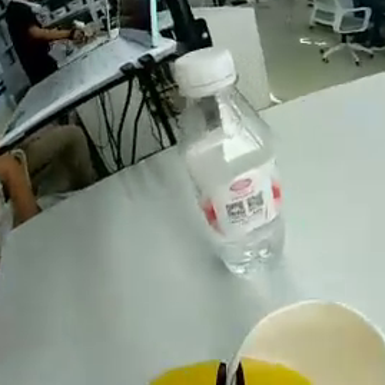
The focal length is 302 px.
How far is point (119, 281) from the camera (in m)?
0.278
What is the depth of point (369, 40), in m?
2.219
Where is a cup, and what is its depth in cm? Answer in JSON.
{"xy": [324, 355], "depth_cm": 11.2}
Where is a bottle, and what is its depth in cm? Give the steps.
Position in the image: (229, 183)
Endpoints: (188, 171), (272, 142)
Apparent size = √((272 − 188)² + (171 − 142)²) = 89 px
Actual size ≈ 5.2 cm
Distance from the camera = focal length × actual size / apparent size = 302 × 5.2 / 89 = 17.6 cm
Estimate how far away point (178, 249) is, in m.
0.289
